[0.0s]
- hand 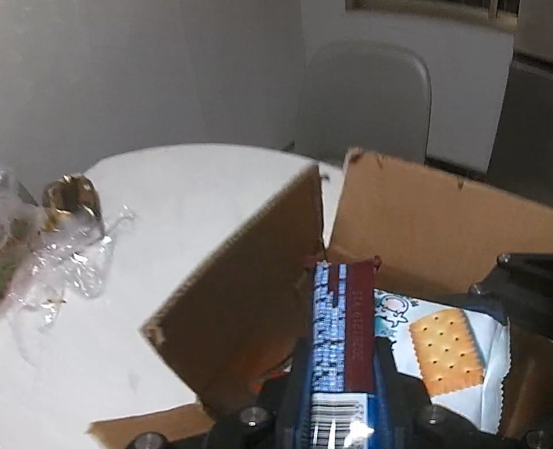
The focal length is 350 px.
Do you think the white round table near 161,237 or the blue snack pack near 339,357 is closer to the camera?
blue snack pack
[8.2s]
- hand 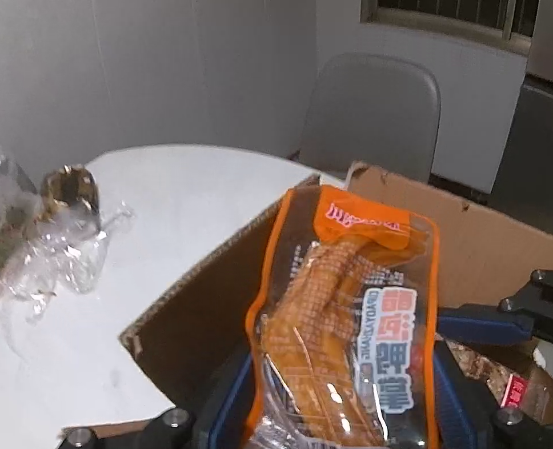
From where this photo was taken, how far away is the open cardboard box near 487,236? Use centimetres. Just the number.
17.2
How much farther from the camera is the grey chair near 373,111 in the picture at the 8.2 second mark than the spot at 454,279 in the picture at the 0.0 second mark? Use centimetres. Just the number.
74.8
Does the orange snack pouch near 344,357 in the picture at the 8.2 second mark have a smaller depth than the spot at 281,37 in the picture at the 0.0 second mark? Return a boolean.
True
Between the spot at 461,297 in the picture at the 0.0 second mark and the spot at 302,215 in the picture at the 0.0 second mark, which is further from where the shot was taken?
spot at 302,215 in the picture at the 0.0 second mark
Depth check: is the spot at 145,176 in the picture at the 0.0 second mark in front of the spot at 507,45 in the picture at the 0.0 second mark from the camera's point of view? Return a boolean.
True
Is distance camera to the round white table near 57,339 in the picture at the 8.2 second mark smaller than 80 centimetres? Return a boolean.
True
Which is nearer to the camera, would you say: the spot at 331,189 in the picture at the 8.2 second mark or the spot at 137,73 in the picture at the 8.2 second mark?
spot at 331,189 in the picture at the 8.2 second mark
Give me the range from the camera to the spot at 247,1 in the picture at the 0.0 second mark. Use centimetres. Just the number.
135.4
